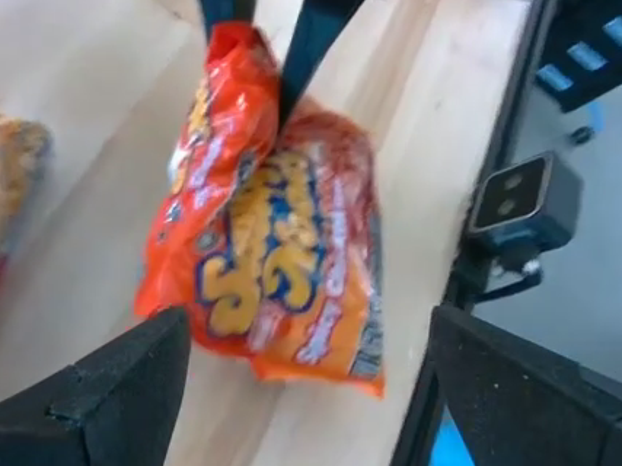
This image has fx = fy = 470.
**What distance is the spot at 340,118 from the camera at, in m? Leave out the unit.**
0.205

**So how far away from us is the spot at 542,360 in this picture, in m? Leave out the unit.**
0.080

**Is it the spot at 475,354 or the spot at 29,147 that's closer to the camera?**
spot at 475,354

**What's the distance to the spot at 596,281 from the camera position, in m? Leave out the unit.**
1.442

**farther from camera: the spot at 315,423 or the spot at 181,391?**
spot at 315,423

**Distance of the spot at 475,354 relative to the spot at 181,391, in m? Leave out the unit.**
0.059

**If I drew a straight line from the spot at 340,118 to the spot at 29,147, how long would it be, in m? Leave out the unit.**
0.123

